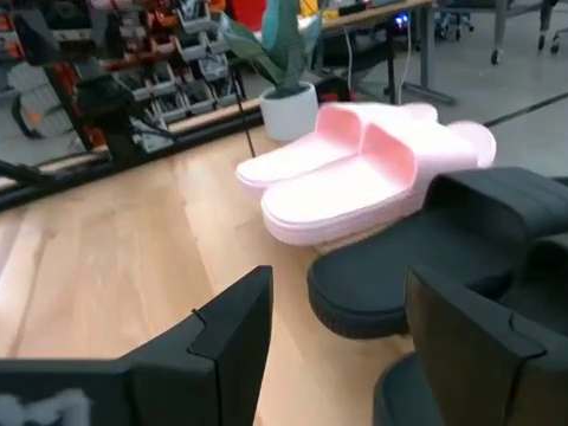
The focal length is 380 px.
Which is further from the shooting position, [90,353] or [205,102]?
[205,102]

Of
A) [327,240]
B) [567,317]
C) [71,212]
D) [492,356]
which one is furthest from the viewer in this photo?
[71,212]

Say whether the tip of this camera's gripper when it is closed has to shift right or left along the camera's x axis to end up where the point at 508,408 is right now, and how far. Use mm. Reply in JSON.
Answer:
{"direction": "right", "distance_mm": 21}

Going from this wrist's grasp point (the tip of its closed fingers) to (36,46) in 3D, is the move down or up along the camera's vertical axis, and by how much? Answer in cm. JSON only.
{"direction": "up", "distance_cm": 20.6}

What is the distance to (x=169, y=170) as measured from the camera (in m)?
0.660

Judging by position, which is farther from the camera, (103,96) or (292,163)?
(103,96)

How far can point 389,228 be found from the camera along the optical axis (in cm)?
28.9

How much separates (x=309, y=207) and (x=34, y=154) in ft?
11.978

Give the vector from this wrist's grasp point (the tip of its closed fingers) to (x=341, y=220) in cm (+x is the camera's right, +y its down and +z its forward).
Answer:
(3.2, -1.3, 20.9)

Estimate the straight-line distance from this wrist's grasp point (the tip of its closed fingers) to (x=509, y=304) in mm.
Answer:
159

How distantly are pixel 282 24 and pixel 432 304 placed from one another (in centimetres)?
53.9

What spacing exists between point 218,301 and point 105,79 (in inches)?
25.66

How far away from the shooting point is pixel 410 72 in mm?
3370

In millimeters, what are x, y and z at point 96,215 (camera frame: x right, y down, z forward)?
(-276, 4, 576)

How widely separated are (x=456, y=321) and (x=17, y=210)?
0.759m

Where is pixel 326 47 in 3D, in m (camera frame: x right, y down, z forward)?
(0.312, -1.216, 2.805)

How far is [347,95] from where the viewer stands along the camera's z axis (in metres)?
0.771

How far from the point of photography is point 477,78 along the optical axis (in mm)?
3097

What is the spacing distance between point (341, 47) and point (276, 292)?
2716mm

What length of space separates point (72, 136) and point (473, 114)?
268.3 cm

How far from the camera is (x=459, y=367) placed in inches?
2.91

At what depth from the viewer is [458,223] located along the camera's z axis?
0.871 feet

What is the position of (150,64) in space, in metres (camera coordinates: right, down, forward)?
(-0.707, -0.792, 2.069)

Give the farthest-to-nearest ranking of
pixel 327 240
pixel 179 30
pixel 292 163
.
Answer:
1. pixel 179 30
2. pixel 292 163
3. pixel 327 240

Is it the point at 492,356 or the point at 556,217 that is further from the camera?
the point at 556,217

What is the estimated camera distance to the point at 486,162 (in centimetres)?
34.2

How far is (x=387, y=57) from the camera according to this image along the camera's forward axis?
2.928 m
